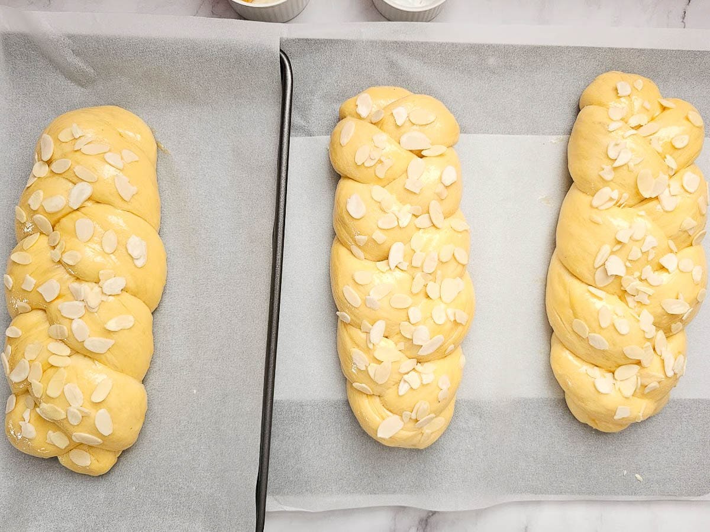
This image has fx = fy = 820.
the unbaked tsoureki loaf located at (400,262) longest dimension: 270 millimetres
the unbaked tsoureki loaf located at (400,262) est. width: 101 millimetres
